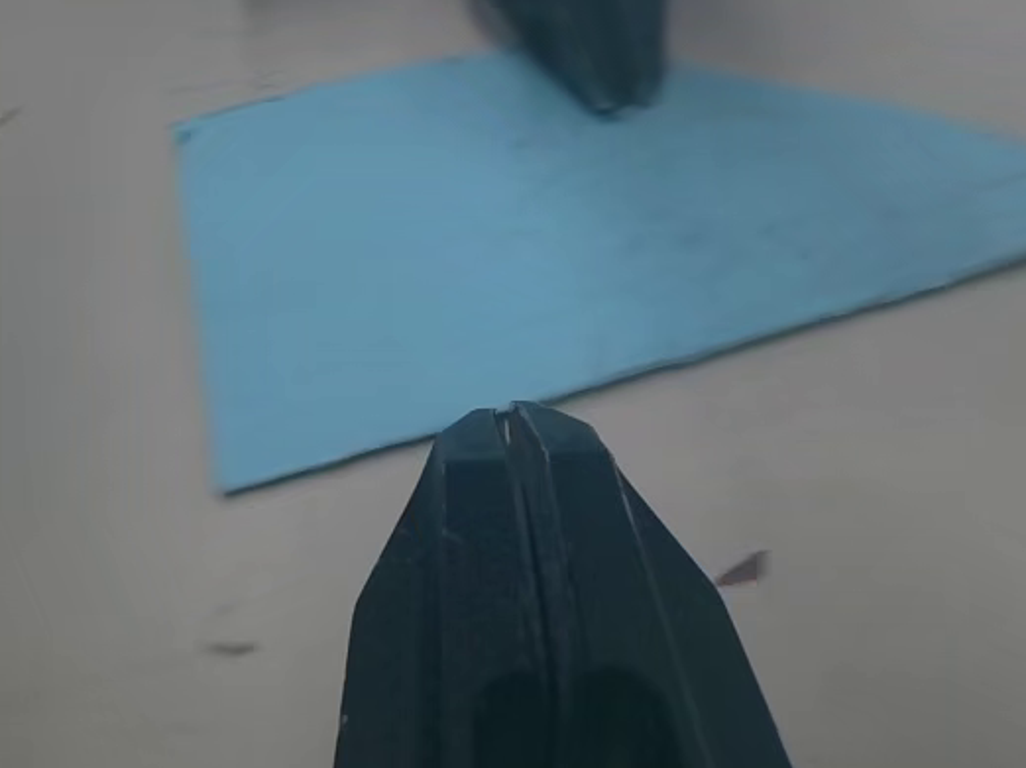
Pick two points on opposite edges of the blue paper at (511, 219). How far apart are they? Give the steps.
Actual span ~ 12.1 cm
Edge pixels: (198, 309), (897, 110)
Apparent span = sqrt((897 - 198)**2 + (309 - 110)**2) = 727 px
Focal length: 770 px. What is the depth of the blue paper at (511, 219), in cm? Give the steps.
Depth = focal length * actual span / apparent span = 770 * 12.1 / 727 = 12.8 cm
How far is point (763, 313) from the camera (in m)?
0.111
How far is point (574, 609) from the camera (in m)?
0.062
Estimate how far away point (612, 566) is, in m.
0.067
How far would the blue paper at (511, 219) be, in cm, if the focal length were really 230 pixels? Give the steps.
Depth = focal length * actual span / apparent span = 230 * 12.1 / 727 = 3.8 cm
